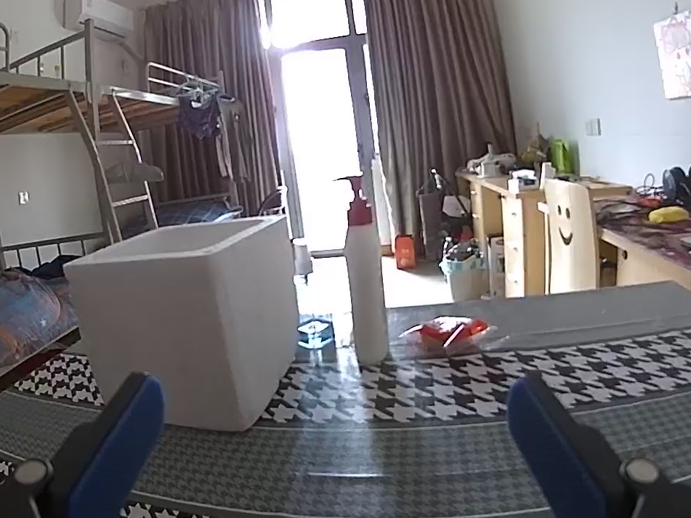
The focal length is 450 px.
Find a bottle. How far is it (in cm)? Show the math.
Location: (363, 252)
Edge pixels: (355, 176), (373, 364)
Apparent size = √((373 − 355)² + (364 − 176)²) = 189 px
Real size ≈ 19.9 cm
Distance from the camera = focal length × real size ÷ apparent size = 450 × 19.9 ÷ 189 = 47.4 cm
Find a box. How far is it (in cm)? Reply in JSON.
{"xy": [190, 304], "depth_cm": 33.5}
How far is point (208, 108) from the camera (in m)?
3.014
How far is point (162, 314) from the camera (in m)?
0.344
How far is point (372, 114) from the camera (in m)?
3.892
